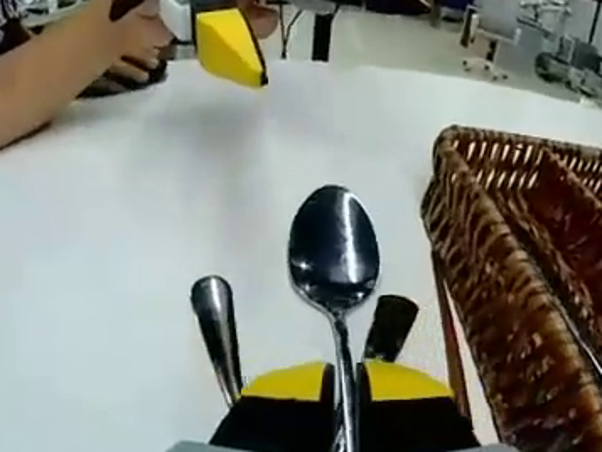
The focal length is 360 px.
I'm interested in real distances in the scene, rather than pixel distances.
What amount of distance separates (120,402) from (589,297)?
0.752 ft

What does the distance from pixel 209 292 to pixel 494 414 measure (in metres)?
0.130

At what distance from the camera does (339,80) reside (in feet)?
1.322

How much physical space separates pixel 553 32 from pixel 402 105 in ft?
17.796

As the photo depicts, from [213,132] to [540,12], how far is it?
5.523 m

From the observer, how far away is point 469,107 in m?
0.369

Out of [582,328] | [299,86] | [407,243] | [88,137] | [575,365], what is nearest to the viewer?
[575,365]

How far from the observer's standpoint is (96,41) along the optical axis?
0.761 ft

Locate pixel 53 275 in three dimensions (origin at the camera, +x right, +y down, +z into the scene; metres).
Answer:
(-0.134, 0.029, 0.157)

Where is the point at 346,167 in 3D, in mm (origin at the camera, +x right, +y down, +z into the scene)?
(32, -41, 249)

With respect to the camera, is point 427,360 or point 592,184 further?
point 592,184

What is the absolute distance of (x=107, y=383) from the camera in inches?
4.74

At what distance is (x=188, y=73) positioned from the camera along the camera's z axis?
1.323 feet

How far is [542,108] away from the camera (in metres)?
0.409

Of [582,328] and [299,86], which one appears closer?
[582,328]

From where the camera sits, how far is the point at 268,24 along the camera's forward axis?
242mm

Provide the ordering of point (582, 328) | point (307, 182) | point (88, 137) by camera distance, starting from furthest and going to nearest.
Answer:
point (88, 137) > point (307, 182) > point (582, 328)

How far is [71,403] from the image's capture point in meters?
0.110

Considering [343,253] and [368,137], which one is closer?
[343,253]

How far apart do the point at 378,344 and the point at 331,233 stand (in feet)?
0.183

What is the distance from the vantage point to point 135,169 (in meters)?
0.234

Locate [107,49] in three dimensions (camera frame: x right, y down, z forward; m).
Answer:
(-0.170, -0.144, 0.244)

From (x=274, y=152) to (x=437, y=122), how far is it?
0.175 m
